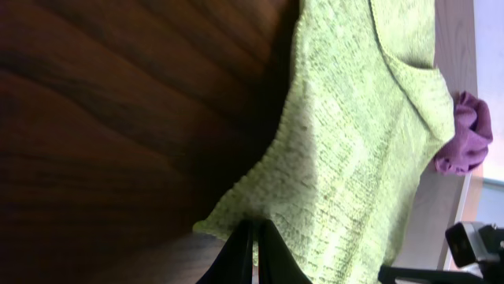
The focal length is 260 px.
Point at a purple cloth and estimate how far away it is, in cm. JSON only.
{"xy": [461, 156], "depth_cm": 40.3}
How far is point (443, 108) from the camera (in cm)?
23.4
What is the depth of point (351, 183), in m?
0.17
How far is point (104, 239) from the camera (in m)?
0.07
